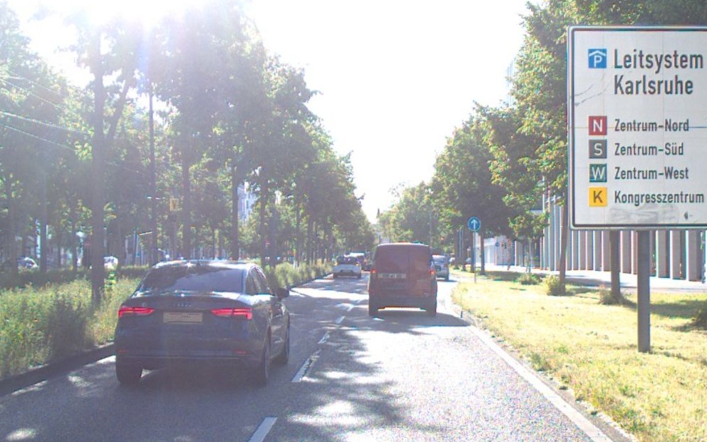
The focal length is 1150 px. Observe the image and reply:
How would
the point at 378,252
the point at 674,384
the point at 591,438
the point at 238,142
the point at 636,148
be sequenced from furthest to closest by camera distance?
1. the point at 238,142
2. the point at 378,252
3. the point at 636,148
4. the point at 674,384
5. the point at 591,438

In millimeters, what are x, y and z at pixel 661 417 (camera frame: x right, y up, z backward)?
(2839, -1725, -10422)

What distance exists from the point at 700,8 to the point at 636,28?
46.3 inches

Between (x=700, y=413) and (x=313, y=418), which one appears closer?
(x=700, y=413)

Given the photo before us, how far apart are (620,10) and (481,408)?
12.4 meters

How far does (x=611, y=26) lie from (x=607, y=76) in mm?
4617

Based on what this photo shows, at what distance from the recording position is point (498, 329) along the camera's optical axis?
2218 cm

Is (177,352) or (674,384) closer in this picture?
(177,352)

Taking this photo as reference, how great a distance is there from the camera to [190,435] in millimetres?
10124

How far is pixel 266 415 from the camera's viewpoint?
11.4 metres

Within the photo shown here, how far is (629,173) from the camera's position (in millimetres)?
17541

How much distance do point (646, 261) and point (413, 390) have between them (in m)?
66.7

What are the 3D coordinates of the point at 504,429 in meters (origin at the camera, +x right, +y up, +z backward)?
(1.40, -1.83, -10.53)

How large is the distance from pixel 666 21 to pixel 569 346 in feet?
19.1

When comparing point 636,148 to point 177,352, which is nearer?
point 177,352

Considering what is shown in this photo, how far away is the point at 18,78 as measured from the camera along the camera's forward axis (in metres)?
51.4

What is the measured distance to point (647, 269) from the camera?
254 ft

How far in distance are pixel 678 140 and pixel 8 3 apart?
11.4 meters

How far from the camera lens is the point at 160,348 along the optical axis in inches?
472

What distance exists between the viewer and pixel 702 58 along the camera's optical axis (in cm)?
1757

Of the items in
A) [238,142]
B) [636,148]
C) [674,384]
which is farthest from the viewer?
[238,142]

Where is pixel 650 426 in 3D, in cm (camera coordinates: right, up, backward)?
(260, -171, -992)

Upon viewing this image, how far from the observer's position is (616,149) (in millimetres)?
17543
